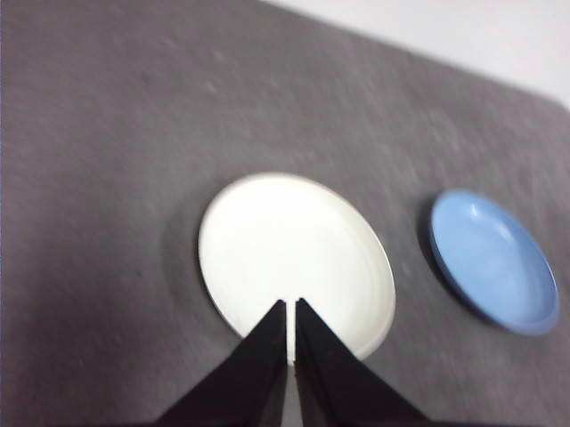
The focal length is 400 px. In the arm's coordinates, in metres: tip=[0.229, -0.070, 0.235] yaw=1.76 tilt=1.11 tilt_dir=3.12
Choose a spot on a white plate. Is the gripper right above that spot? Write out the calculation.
White plate: at (295, 258)
Where the gripper would land: below the image
Error right in the image ≈ 0.090 m
Error up in the image ≈ 0.176 m
Image right, in the arm's axes = (cos(yaw), sin(yaw)) = (cos(1.76), sin(1.76)) = (-0.188, 0.982)
Image up, in the arm's axes = (-sin(yaw), cos(yaw)) = (-0.982, -0.188)
Move = error right × image right + error up × image up = 0.090 × (-0.188, 0.982) + 0.176 × (-0.982, -0.188) = (-0.190, 0.055) m
Goal = tip + move = (0.229, -0.070) + (-0.190, 0.055) = (0.039, -0.015) m
Distance to move = √((-0.190)² + 0.055²) = 0.198 m
Lined up (within 0.02 m)? 0.198 ≥ 0.02, so no
